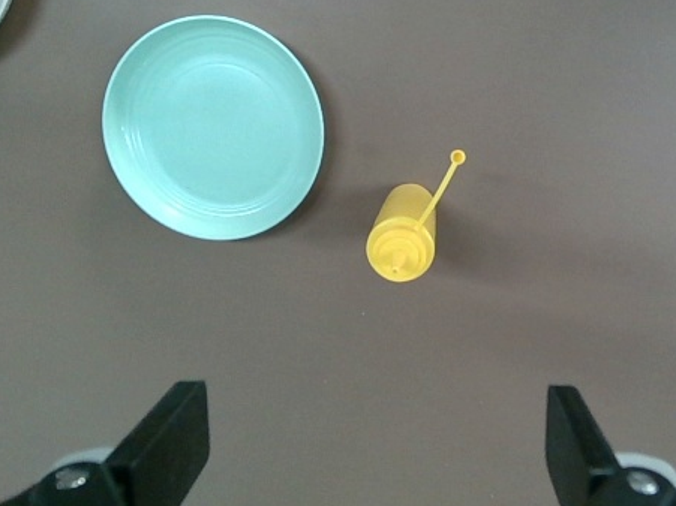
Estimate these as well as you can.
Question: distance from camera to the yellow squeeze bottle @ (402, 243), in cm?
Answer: Approximately 39.8 centimetres.

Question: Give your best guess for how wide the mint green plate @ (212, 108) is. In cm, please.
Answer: Just about 19.6 centimetres.

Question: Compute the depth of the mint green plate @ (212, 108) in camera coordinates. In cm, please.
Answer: The mint green plate @ (212, 108) sits about 52.8 centimetres away.

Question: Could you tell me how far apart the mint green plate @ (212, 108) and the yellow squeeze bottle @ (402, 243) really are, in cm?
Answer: About 24.6 centimetres.

